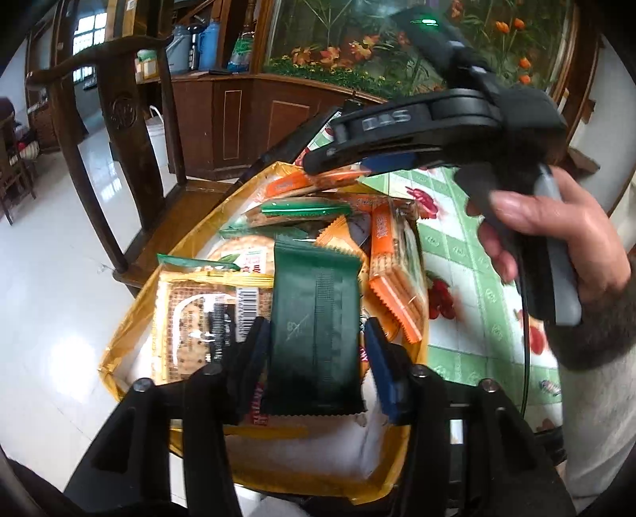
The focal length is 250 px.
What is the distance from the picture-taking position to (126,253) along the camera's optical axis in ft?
1.562

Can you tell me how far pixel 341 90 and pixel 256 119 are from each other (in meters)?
0.542

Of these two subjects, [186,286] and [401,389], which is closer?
[401,389]

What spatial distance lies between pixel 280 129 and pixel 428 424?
152.9cm

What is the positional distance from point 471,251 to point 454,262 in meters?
0.059

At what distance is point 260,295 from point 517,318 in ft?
1.137

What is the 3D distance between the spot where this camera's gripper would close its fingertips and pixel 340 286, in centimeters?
2.6

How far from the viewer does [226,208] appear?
0.692 feet

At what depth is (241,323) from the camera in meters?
0.119

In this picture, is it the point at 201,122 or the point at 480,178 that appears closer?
the point at 480,178

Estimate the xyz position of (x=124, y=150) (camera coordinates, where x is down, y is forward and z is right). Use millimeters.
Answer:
(-244, 370, -418)

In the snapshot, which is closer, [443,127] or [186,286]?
[443,127]

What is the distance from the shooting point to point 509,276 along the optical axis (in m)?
0.106

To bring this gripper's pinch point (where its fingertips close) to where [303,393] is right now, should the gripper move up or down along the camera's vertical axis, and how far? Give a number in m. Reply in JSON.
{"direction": "down", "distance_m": 0.029}

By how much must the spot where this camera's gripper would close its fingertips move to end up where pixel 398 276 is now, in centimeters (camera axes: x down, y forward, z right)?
(-2.6, 1.1, 5.1)

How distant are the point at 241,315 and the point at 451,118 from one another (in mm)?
135

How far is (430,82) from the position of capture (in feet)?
3.207

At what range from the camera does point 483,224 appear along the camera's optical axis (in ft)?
0.378

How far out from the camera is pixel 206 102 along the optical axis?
3.510ft

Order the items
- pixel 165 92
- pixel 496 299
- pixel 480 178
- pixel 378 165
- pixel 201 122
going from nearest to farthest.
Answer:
pixel 480 178
pixel 378 165
pixel 496 299
pixel 165 92
pixel 201 122

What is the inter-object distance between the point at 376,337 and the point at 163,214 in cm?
68.1

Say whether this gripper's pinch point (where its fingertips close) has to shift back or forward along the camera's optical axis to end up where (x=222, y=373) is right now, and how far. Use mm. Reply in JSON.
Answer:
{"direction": "back", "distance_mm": 55}

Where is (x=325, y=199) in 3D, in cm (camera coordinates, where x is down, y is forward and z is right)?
(-5.1, 19.4, 0.9)

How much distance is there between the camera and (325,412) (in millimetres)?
103

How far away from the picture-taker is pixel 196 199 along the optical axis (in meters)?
0.651

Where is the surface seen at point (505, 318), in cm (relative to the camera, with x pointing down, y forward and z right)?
(7.5, 24.8, 25.5)

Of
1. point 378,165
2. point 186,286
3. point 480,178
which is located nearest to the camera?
point 480,178
